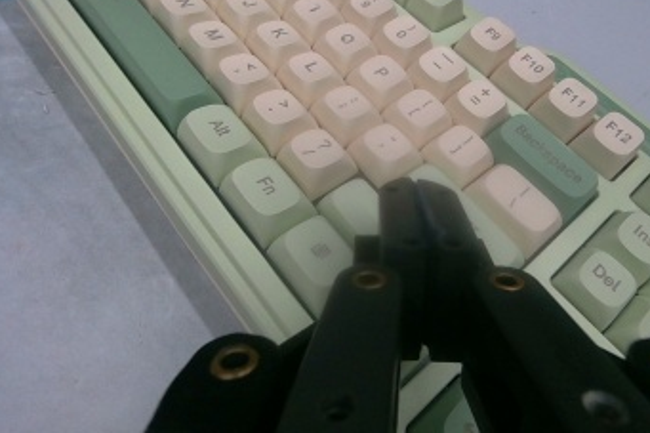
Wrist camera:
To push the Backspace key @ (540, 155) off the nearer of the photo's left and right edges, which side of it do I poke, left or right?
Answer:
left
Suppose the Fn key @ (265, 191) is to be moved into the Backspace key @ (540, 155)'s column of the photo. Is the needed shift toward the left?
Answer:
no
